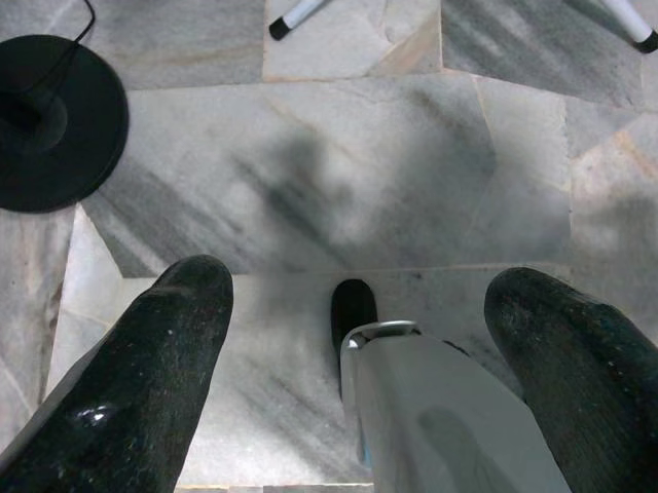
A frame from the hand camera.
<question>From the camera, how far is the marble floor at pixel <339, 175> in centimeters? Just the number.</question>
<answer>66.1</answer>
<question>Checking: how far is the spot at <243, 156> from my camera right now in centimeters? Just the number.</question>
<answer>66.5</answer>
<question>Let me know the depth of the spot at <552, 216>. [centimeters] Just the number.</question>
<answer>65.1</answer>
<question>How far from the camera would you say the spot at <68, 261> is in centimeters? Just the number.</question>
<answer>66.2</answer>
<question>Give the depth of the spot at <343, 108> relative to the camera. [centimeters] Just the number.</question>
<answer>66.7</answer>
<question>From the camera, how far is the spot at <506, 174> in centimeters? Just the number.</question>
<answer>65.7</answer>
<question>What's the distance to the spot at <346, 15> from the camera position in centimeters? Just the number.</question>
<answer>67.5</answer>
